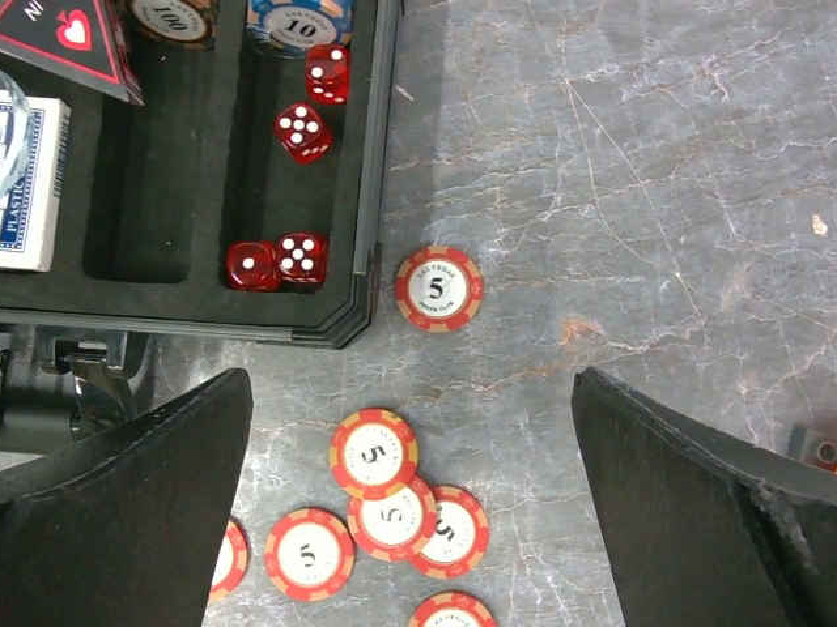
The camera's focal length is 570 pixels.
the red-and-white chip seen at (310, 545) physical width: 4.0 centimetres
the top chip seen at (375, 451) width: 3.9 centimetres
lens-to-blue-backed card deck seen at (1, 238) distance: 20.6 centimetres
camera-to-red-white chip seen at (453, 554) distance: 24.7 centimetres
